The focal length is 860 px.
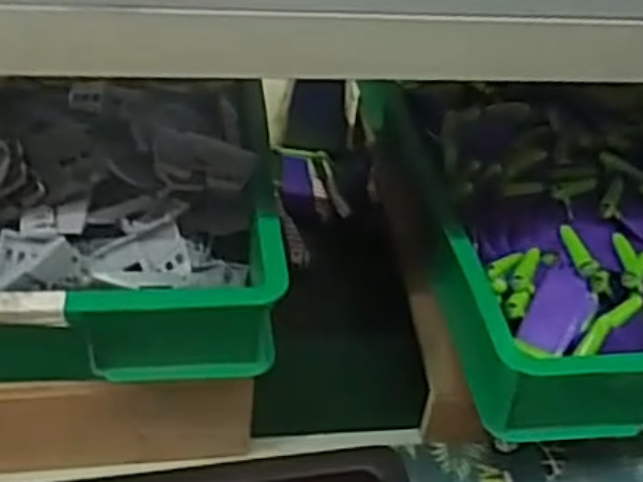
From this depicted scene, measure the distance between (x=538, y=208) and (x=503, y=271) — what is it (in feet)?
0.228

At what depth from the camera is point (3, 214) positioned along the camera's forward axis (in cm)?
56.7

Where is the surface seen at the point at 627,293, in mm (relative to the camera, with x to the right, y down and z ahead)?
(213, 36, 602)

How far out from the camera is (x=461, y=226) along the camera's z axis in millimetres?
649

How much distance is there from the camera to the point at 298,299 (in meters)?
0.829

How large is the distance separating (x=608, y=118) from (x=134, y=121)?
0.432 m

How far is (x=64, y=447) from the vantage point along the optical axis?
24.73 inches

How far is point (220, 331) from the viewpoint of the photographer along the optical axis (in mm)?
556

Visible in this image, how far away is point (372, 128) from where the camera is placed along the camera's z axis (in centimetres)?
89.8

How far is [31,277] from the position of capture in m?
0.523

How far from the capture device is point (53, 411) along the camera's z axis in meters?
0.625

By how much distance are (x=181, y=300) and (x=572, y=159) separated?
337 mm

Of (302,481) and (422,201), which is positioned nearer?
(302,481)

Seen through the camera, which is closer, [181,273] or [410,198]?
[181,273]

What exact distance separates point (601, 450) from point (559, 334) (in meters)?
0.129

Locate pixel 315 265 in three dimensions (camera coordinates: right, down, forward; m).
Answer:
(-0.006, 0.024, 0.841)

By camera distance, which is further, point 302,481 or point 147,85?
point 147,85

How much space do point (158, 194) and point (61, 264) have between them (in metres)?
0.093

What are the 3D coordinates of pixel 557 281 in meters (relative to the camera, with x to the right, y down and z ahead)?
(0.167, 0.028, 0.612)

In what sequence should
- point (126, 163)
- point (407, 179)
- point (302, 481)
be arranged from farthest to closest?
point (407, 179) > point (126, 163) > point (302, 481)

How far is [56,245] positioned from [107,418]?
6.48 inches

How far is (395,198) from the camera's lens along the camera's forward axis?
0.794m

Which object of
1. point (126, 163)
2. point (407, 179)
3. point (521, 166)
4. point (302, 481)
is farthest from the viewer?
point (407, 179)
